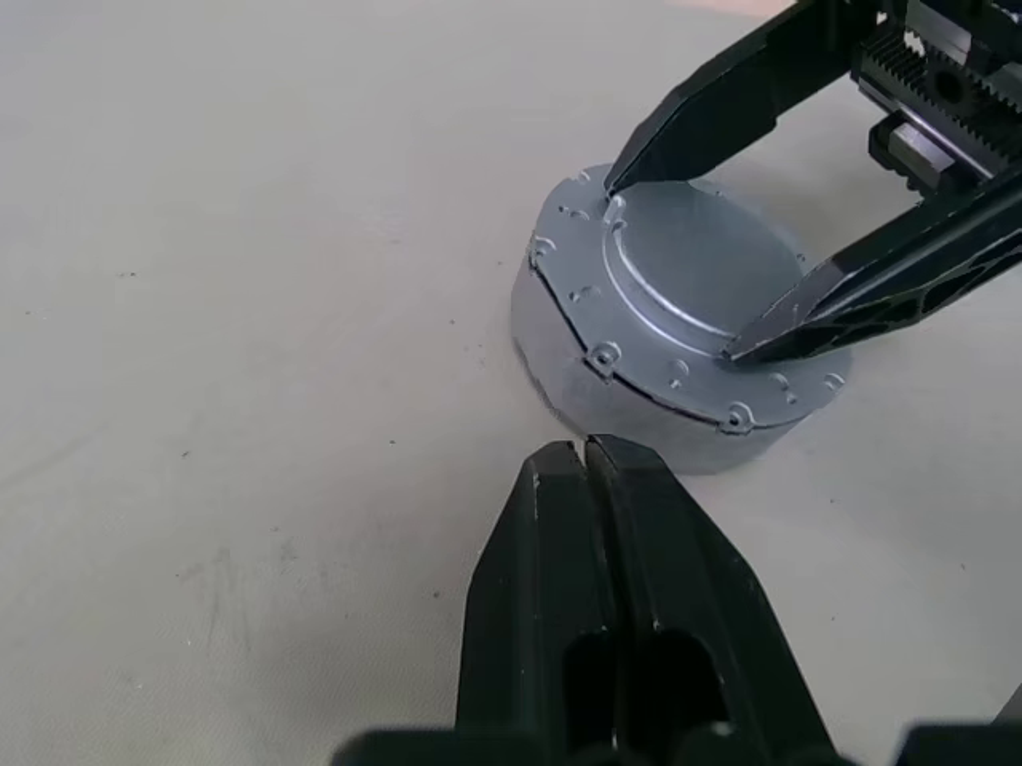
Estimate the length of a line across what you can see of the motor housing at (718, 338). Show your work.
Real size ≈ 8.5 cm
Edges: (523, 261), (841, 387)
Size in the image = sqrt((841 - 523)^2 + (387 - 261)^2) = 342 px
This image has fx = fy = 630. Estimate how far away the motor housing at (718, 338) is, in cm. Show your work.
Depth = focal length * real size / size in the image = 630 * 8.5 / 342 = 15.7 cm
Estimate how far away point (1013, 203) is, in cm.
11.6
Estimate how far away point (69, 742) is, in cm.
10.9
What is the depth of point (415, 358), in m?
0.173
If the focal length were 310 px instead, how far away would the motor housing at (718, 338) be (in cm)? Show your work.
Depth = focal length * real size / size in the image = 310 * 8.5 / 342 = 7.7 cm
